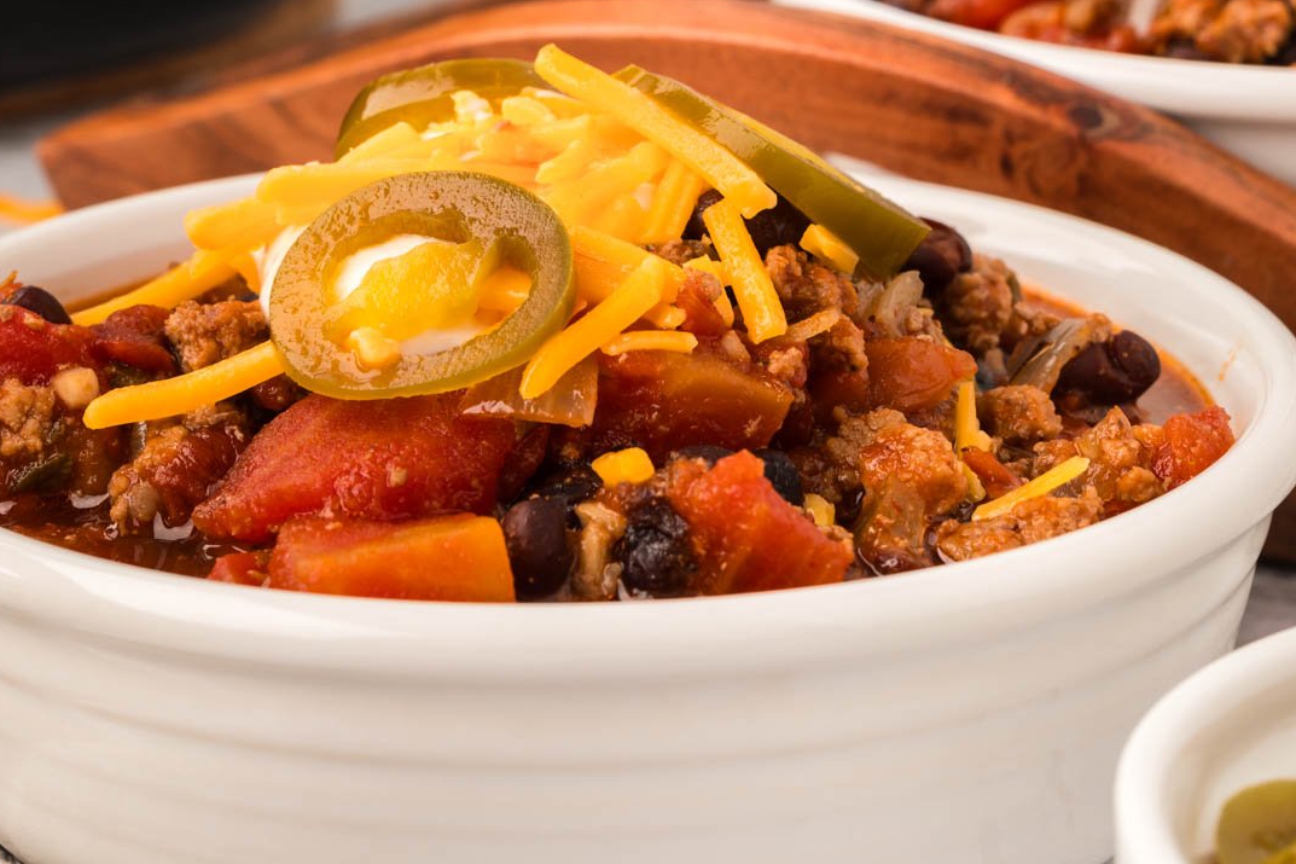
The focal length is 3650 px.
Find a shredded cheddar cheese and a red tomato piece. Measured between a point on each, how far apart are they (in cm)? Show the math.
Shredded cheddar cheese: pixel (657, 128), depth: about 34.9 cm
Red tomato piece: pixel (361, 463), depth: about 31.7 cm
Offset in the image plane: about 3.8 cm
Depth offset = 34.9 - 31.7 = 3.2 cm
Total distance = sqrt(offset in the image plane^2 + depth offset^2) = sqrt(3.8^2 + 3.2^2) = 5.0 cm
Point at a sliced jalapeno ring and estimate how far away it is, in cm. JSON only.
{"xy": [796, 175], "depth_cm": 35.0}
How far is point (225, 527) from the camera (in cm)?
32.2
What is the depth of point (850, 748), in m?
0.297
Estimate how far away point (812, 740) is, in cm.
29.6
